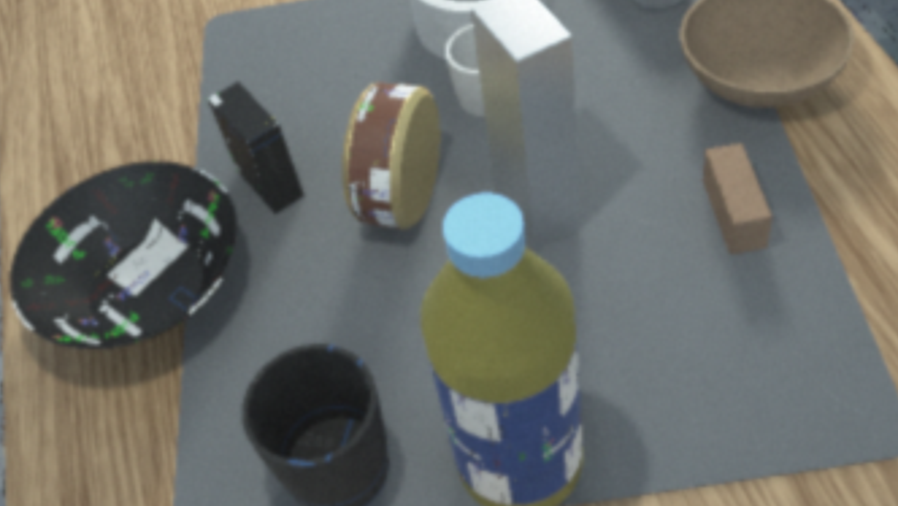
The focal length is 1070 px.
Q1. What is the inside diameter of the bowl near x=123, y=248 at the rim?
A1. about 133 mm

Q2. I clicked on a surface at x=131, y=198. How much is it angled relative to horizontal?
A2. about 49°

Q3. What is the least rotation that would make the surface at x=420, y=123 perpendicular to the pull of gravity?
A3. about 88°

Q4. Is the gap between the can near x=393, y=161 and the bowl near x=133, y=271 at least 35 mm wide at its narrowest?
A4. yes

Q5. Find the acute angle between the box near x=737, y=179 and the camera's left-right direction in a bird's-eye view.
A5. about 83°

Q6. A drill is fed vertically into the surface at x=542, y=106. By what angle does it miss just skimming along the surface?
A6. about 0°

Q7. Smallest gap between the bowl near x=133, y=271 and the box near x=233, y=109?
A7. about 23 mm

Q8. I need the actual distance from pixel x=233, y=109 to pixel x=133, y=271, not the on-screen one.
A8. about 118 mm

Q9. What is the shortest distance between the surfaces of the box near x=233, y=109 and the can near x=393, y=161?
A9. about 47 mm

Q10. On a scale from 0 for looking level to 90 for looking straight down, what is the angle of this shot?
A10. about 53°

